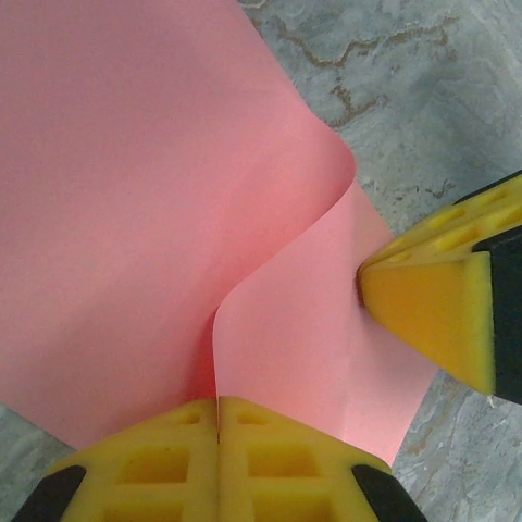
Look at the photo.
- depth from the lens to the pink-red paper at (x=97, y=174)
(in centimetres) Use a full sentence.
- The camera sees the pink-red paper at (x=97, y=174) at a depth of 8.7 cm.
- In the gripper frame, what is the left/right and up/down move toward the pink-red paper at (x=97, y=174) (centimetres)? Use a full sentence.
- In the wrist camera view, aligning the jaws with the pink-red paper at (x=97, y=174) takes a move of 2.4 cm left and 5.0 cm up.
